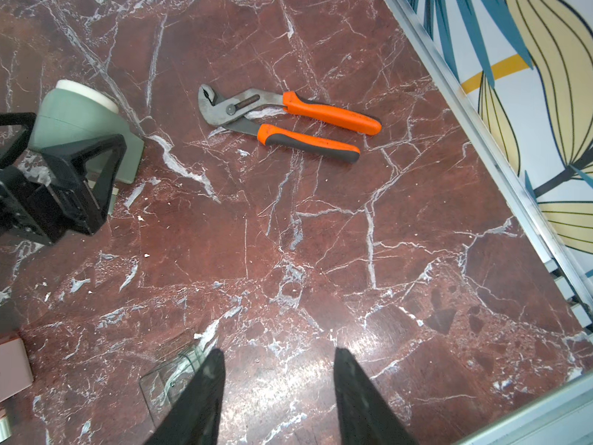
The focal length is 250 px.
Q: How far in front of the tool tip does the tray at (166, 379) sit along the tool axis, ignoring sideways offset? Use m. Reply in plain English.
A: Measured along the approach axis, the fingertips are short of the tray at (166, 379) by 0.105m.
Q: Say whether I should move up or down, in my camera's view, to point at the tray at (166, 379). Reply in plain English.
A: Seen from the hand camera, aiming at the tray at (166, 379) calls for a shift down.
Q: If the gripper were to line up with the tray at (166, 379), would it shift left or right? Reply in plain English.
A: In this image, the tray at (166, 379) sits on the gripper's left.
